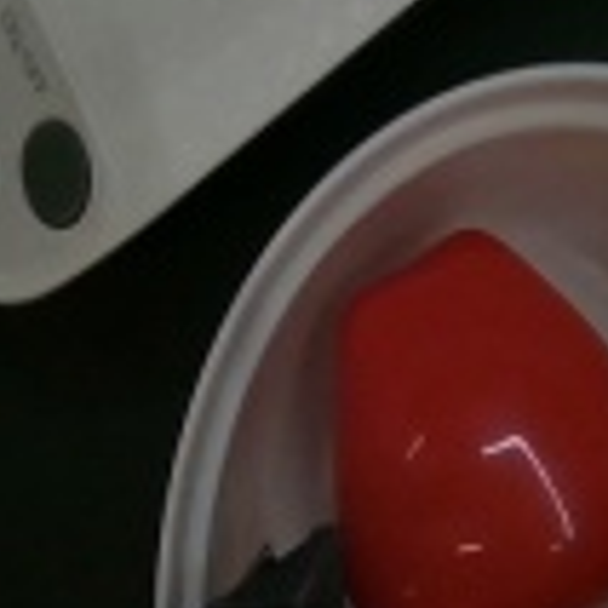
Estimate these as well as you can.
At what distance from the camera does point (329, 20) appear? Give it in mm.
about 150 millimetres
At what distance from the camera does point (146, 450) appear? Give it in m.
about 0.183 metres
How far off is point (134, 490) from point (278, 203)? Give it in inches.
about 2.0 inches
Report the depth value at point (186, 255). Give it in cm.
about 18.4 centimetres
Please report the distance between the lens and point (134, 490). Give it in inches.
about 7.2 inches
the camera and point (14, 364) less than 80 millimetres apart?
nope
